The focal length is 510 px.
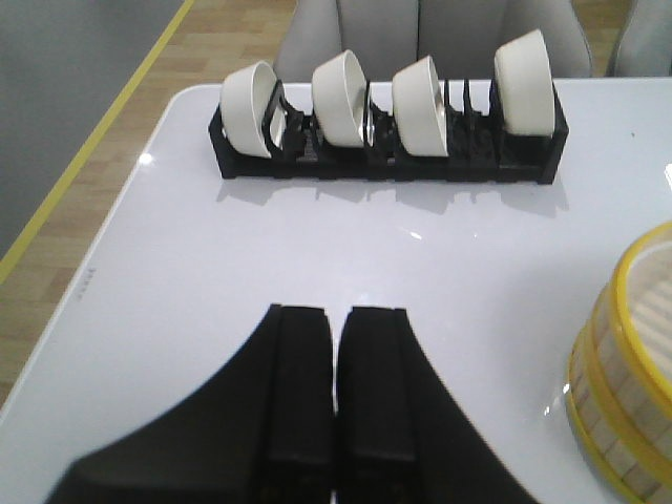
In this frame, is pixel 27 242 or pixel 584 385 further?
pixel 27 242

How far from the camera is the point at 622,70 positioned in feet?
2.580

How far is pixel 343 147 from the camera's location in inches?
24.36

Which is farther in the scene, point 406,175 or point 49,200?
point 49,200

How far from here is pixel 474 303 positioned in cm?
49.8

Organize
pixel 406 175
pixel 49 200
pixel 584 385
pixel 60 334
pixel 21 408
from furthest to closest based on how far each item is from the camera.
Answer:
pixel 49 200 > pixel 406 175 > pixel 60 334 > pixel 21 408 > pixel 584 385

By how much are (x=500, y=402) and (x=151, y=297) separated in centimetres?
34.8

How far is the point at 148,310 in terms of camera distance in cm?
51.8

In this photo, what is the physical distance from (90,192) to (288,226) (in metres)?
1.522

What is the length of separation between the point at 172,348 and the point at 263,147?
0.246 m

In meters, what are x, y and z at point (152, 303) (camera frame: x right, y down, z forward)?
(-0.186, 0.076, 0.524)

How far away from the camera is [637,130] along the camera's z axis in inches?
25.84

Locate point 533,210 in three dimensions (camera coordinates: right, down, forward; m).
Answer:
(0.220, -0.020, 0.577)

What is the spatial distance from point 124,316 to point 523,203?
17.48 inches

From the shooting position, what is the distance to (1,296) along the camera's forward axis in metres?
1.564

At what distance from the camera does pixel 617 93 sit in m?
0.710

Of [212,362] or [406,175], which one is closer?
[212,362]

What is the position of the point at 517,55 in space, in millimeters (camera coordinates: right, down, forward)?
(187, -180, 537)

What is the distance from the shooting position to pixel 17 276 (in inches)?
63.63

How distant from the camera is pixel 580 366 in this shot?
398mm

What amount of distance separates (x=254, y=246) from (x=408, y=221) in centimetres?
17.5

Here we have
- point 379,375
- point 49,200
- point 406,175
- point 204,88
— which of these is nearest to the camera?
point 379,375
